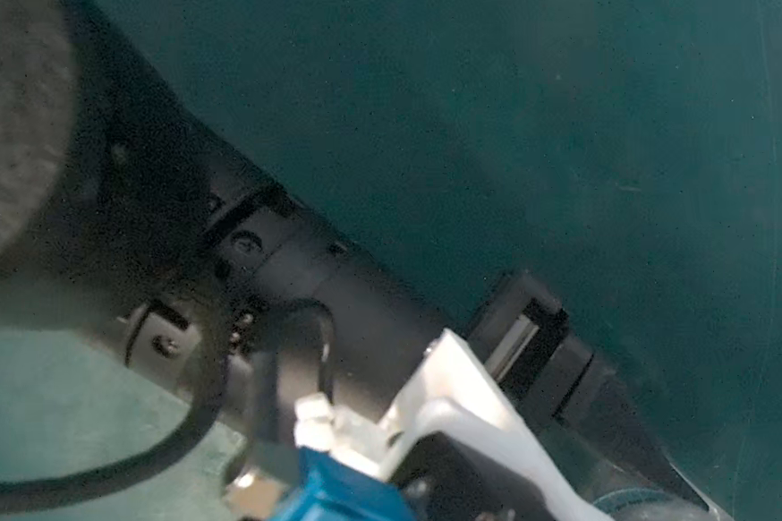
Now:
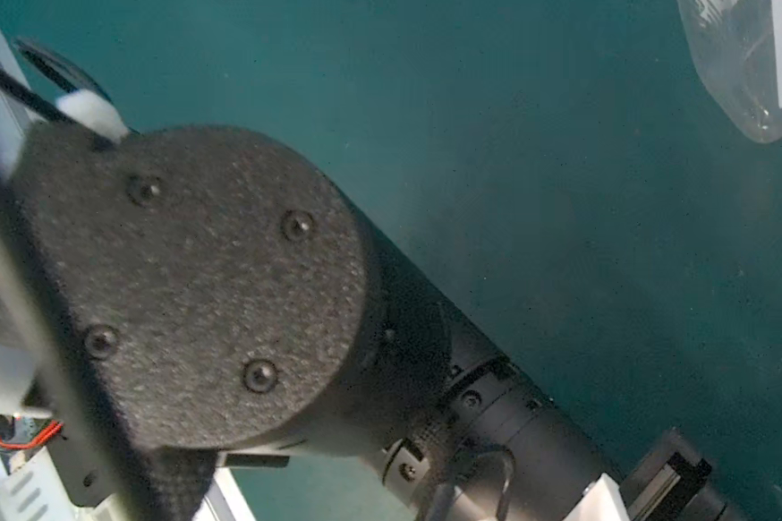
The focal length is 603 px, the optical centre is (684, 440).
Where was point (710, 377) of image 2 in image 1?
[529, 199]
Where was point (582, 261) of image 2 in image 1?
[350, 39]
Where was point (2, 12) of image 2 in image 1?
out of view
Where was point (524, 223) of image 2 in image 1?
out of view
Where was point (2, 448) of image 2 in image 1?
out of view
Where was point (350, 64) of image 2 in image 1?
out of view
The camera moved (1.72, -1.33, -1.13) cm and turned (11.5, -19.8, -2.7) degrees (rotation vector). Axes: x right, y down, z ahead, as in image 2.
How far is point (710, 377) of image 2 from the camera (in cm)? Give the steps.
Same point in image 1: (529, 199)
Lens distortion: small, but non-square pixels can throw off triangulation
Depth ~ 27.6 cm
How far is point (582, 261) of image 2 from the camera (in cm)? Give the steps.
Same point in image 1: (350, 39)
Lens distortion: small, but non-square pixels can throw off triangulation
Depth ~ 29.5 cm
